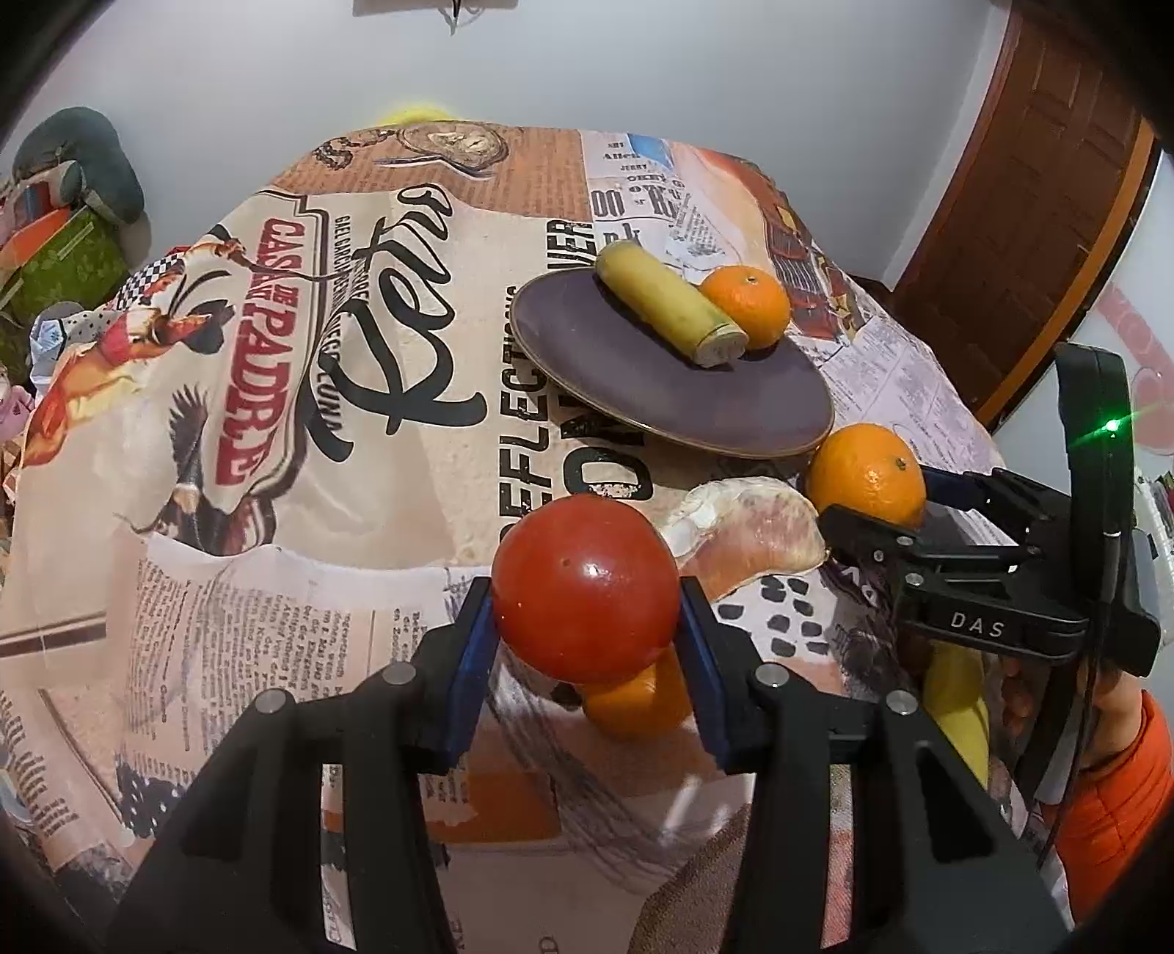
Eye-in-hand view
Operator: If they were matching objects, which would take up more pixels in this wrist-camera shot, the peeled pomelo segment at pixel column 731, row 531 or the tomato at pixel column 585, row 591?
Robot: the tomato
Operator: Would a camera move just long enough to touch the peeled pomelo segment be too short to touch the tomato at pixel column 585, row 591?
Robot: no
